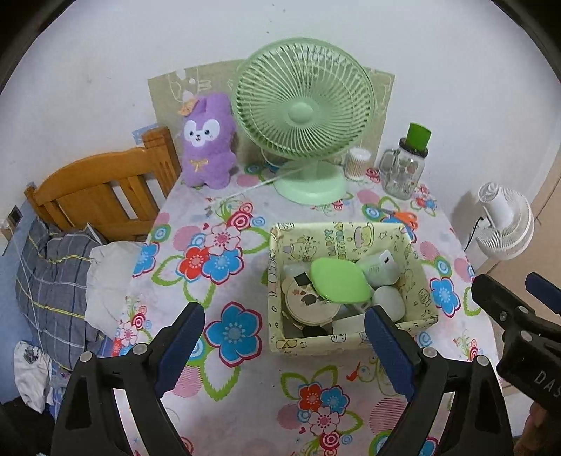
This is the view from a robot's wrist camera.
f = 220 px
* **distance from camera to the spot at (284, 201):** 454mm
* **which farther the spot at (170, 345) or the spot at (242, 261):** the spot at (242, 261)
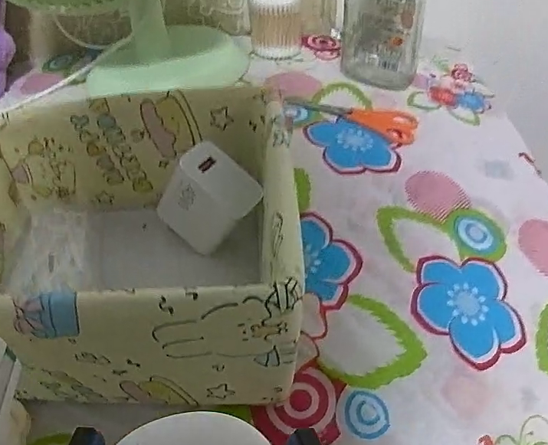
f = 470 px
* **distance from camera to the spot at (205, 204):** 257mm
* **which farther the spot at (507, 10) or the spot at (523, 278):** the spot at (507, 10)
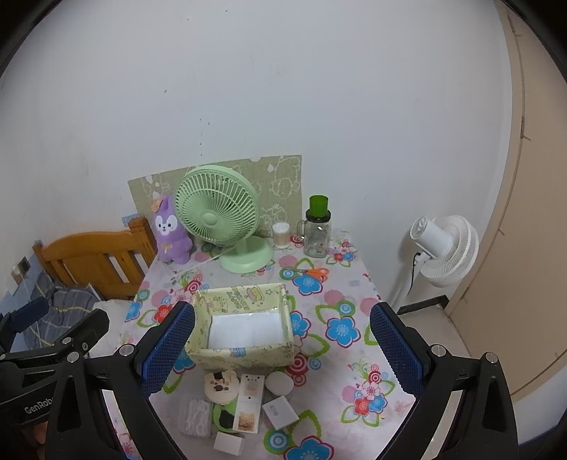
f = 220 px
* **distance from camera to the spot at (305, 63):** 455mm
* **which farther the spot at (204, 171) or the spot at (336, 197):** the spot at (336, 197)
